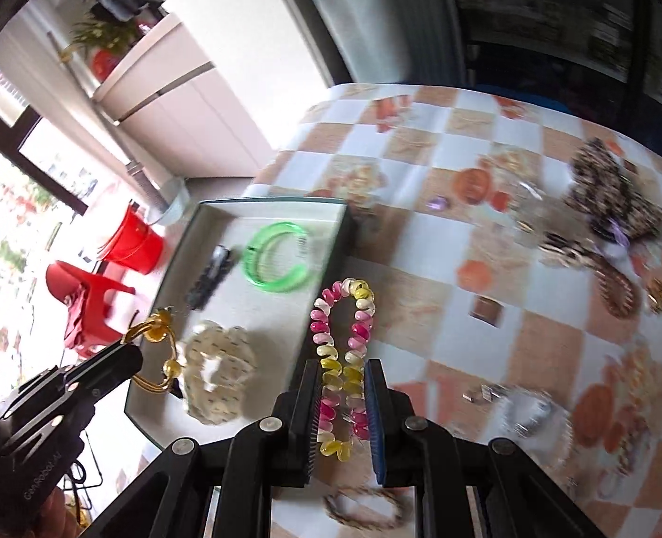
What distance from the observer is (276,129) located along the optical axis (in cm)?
66.0

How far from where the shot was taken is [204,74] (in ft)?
2.191

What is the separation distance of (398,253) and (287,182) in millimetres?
179

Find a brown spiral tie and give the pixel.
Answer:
(614, 285)

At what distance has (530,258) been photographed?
209mm

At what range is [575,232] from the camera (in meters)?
0.192

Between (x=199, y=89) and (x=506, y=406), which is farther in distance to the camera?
(x=199, y=89)

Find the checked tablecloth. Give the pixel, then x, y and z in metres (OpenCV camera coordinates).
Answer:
(513, 276), at (0.153, 0.003, 0.208)

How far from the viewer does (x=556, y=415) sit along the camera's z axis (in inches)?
5.77

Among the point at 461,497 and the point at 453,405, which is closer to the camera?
the point at 461,497

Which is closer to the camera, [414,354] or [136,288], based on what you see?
[414,354]

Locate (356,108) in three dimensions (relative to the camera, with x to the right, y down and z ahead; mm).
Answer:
(36, -243, 387)

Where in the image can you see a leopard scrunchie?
[617,196]

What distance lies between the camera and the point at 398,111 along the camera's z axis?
35.4cm

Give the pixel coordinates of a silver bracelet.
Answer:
(527, 411)

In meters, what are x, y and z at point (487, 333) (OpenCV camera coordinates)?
(0.122, 0.048, 0.197)

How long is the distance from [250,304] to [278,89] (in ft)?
1.589

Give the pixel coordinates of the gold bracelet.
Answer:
(159,352)

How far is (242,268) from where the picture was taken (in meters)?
0.307

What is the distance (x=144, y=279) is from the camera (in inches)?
53.23

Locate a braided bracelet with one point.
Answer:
[365, 505]

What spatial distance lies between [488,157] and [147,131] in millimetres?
1463

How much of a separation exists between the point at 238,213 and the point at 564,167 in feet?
1.290
